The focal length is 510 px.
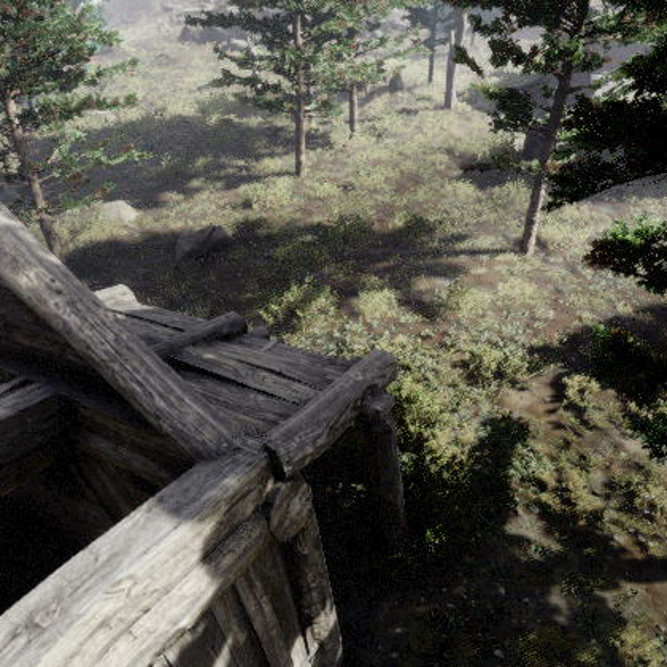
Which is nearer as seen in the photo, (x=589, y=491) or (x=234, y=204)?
(x=589, y=491)

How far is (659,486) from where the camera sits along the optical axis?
27.2 feet

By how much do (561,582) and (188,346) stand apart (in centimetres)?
608

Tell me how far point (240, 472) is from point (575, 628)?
5522mm

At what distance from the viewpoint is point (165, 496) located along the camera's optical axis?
3.54 metres

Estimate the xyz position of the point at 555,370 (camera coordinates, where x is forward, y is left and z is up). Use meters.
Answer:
(11.02, -4.81, -0.85)

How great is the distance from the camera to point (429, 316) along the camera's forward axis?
12.9 metres

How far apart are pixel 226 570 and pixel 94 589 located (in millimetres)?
1025

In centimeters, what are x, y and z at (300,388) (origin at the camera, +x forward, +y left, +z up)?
(537, 35, -60)

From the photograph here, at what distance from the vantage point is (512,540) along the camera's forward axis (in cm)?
752

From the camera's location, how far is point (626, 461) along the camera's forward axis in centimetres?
888

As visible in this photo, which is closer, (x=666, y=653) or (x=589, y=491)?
(x=666, y=653)

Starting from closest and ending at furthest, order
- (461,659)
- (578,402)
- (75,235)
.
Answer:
(461,659)
(578,402)
(75,235)

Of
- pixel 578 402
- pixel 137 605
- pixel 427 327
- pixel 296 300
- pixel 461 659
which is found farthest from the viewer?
pixel 296 300

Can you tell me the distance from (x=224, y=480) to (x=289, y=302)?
933 cm

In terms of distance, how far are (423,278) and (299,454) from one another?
1097 centimetres

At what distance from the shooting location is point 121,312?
7.31m

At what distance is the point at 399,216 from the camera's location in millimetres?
18172

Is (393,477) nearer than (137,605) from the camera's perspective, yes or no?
No

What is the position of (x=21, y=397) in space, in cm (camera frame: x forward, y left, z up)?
(467, 289, -61)

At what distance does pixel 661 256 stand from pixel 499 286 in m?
6.06

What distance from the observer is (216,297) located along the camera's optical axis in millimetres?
13960

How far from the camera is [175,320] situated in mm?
7074
